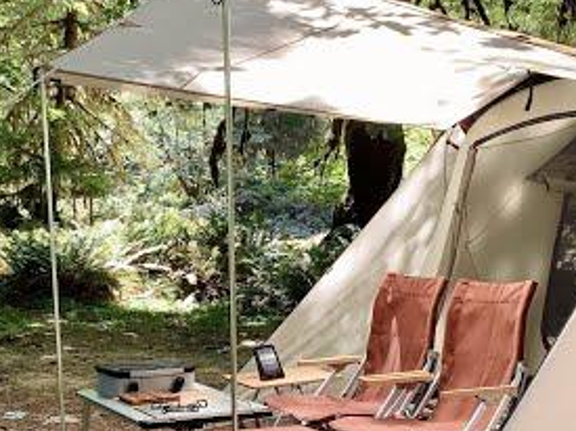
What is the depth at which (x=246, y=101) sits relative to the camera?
20.9 ft

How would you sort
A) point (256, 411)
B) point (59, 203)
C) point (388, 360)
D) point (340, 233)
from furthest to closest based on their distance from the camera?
point (59, 203)
point (340, 233)
point (388, 360)
point (256, 411)

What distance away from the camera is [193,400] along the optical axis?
527 centimetres

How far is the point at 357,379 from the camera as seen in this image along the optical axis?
6200mm

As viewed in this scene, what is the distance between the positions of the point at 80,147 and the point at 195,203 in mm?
1847

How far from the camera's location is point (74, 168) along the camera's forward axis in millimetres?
12906

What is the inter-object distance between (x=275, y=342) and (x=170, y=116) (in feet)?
36.1

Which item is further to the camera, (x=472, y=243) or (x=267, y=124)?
(x=267, y=124)

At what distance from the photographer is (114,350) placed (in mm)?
9704

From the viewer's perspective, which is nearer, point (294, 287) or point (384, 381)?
point (384, 381)

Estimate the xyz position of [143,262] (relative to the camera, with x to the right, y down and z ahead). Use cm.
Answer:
(-166, 54, 1348)

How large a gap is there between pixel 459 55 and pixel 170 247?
344 inches

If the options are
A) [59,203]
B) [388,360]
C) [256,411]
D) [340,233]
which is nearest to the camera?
[256,411]

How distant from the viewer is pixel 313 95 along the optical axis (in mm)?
6414

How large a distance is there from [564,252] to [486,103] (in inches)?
38.0

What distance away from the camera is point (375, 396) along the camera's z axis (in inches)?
248

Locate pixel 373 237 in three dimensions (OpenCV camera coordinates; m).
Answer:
(0.52, 0.13, 7.09)

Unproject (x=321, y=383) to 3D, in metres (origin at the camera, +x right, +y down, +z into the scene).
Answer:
(0.19, 0.97, 6.68)

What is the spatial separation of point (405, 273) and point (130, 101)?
1082 cm

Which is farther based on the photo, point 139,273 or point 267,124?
point 267,124

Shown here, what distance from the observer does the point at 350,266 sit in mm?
7111

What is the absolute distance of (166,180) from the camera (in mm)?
16072

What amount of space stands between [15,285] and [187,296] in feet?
6.19
